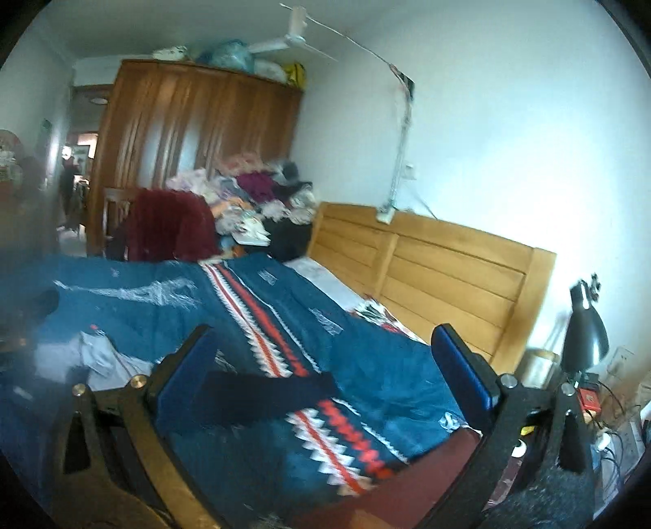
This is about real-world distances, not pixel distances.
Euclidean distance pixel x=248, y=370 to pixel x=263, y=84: 262.2 cm
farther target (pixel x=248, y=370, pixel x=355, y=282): pixel x=355, y=282
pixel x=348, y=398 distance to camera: 61.5 cm
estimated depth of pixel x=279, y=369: 70.9 cm
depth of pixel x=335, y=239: 163.2 cm
